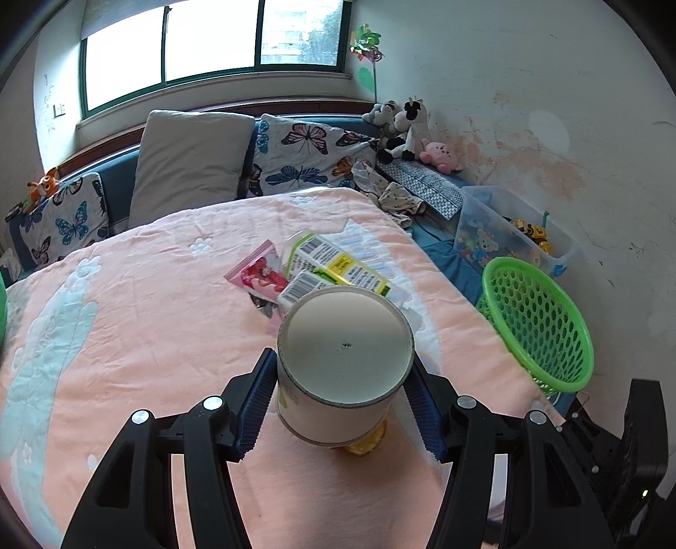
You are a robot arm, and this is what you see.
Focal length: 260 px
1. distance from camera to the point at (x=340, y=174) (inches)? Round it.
about 43 inches
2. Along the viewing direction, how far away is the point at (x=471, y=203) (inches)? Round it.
about 31 inches
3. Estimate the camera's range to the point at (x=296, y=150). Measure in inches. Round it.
about 40 inches
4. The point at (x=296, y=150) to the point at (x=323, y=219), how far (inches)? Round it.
about 30 inches
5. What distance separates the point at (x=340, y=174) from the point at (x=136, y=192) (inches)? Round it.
about 36 inches
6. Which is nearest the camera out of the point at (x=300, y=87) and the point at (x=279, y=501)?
the point at (x=279, y=501)
